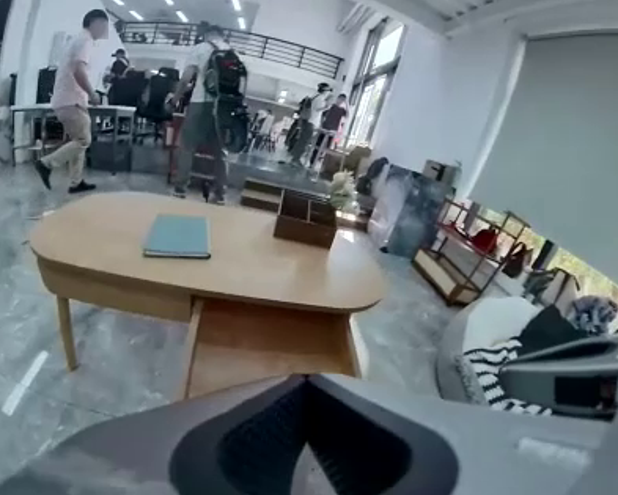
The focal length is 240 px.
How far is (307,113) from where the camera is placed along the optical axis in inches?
141.81

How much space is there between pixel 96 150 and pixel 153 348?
308.7cm

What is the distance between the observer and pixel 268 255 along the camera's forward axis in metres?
0.615

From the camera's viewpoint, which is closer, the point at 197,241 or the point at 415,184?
the point at 197,241

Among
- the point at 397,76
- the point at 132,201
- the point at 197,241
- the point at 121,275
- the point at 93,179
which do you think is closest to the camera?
the point at 121,275

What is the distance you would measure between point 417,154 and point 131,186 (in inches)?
127.16

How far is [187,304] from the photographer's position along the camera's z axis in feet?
1.533

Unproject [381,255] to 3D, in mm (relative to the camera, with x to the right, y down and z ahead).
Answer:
(661, 71, 2127)

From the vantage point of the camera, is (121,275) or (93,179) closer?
(121,275)

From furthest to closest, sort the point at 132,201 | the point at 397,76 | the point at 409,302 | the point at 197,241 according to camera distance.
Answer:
the point at 397,76 > the point at 409,302 > the point at 132,201 > the point at 197,241

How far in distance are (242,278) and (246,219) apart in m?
0.358

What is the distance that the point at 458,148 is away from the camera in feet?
6.774

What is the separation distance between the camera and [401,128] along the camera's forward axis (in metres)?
3.033

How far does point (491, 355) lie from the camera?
0.841m

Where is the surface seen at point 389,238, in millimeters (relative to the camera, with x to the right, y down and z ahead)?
(744, -89, 2152)

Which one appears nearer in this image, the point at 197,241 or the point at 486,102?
the point at 197,241

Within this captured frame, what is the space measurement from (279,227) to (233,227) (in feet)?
0.470

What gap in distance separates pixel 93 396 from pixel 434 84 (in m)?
3.793

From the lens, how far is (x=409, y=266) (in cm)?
207.5

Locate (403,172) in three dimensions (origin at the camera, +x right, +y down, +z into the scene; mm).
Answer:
(864, -692, 2058)

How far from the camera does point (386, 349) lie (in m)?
1.046

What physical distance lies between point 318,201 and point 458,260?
174.3cm

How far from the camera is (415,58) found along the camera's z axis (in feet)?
9.034
